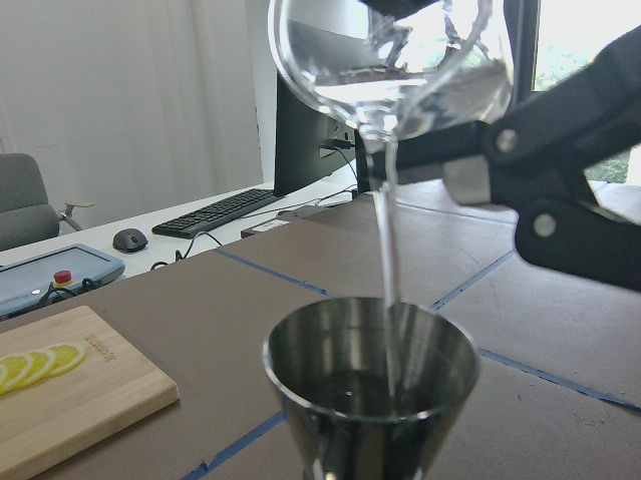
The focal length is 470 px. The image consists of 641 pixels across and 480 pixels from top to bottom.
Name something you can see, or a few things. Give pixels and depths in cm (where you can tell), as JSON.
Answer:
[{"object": "glass cup", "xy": [390, 60]}, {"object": "jigger", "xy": [370, 386], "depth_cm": 15.0}]

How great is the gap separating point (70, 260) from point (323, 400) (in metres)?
1.005

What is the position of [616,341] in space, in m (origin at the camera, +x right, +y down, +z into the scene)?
(0.301, 0.103, 0.471)

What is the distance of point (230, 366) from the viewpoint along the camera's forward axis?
1.538ft

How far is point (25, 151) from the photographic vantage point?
2224 millimetres

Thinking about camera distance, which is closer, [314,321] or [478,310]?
[314,321]

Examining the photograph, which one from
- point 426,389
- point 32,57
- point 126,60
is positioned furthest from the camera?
point 126,60

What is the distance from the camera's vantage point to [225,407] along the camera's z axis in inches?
16.14

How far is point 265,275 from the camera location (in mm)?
680

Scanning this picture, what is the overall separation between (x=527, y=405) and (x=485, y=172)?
354 mm

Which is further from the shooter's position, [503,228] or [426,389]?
[503,228]

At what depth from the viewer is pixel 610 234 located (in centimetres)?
8.4

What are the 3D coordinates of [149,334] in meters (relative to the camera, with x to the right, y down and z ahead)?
(-0.197, 0.109, 0.538)

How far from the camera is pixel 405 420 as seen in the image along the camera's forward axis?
96mm

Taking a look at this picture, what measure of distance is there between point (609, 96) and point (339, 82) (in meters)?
0.052

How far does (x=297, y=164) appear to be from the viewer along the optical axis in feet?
3.279

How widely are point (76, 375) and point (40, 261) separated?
0.680m

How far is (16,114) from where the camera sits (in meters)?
2.171
